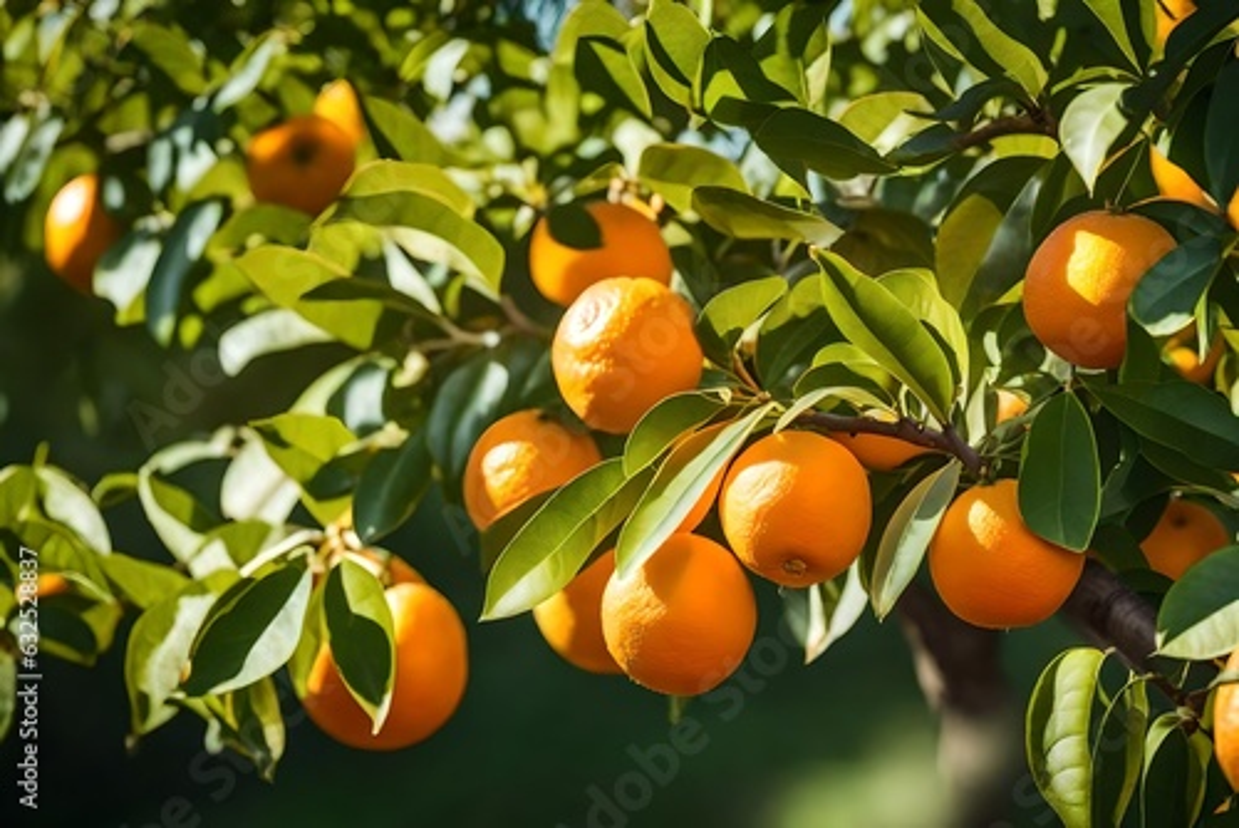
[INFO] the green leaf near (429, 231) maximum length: 0.08 metres
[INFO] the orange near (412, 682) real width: 0.08 metres
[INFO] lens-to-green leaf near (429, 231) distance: 1.17 metres
